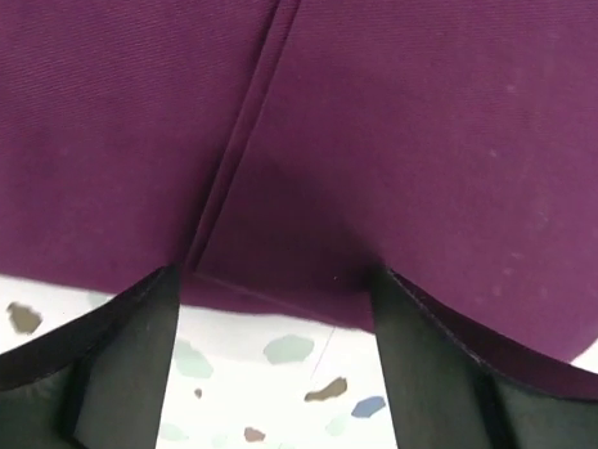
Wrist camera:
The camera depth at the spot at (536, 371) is 74 mm.
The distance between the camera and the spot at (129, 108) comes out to 129 mm.
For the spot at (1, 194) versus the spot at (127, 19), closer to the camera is the spot at (127, 19).
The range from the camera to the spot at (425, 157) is 134 mm.
